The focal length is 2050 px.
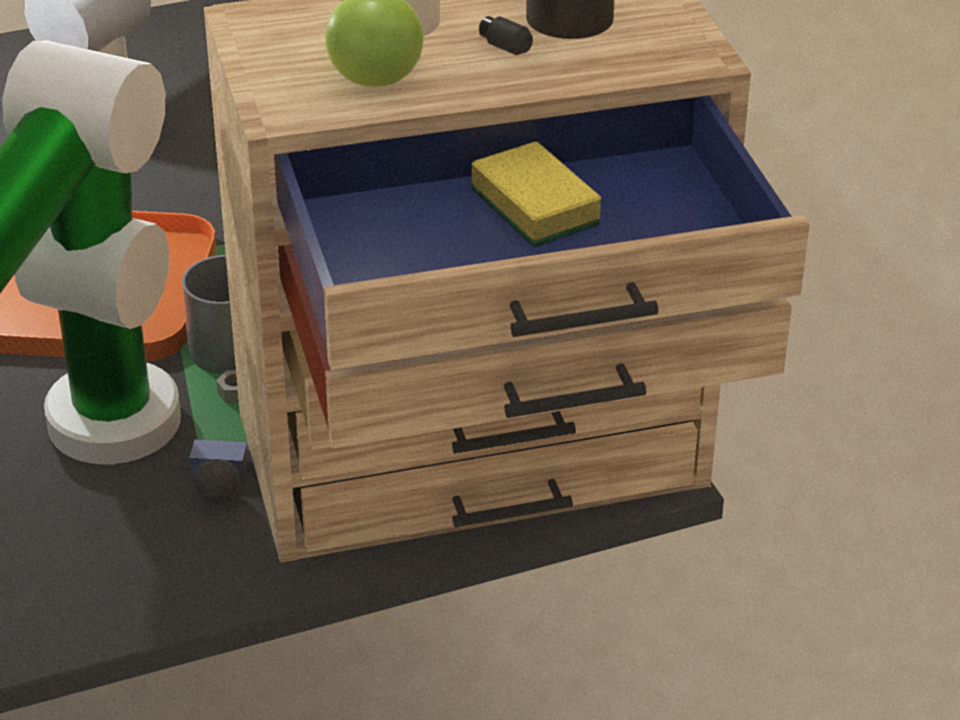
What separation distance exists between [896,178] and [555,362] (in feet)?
6.915

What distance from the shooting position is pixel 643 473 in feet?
6.351

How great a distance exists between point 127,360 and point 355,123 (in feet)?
1.482

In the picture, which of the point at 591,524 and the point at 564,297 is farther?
the point at 591,524

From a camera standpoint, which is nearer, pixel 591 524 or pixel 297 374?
pixel 297 374

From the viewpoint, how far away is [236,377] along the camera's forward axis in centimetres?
209.6

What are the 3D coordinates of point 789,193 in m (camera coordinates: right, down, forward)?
(0.533, -0.287, 3.536)

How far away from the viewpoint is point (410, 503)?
6.174 feet

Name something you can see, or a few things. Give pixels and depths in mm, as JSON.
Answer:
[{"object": "block", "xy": [219, 451], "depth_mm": 1990}]

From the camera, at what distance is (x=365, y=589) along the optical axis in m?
1.873

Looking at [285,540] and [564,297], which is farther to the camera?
[285,540]

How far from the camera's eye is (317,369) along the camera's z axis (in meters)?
1.622

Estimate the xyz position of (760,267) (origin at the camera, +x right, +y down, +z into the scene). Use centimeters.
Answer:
(21.5, -7.1, 157.7)

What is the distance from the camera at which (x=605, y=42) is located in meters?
1.743

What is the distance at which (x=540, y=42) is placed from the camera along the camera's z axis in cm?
174.3

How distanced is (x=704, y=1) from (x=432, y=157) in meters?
2.473

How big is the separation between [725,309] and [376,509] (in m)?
0.422

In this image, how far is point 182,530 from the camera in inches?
76.15
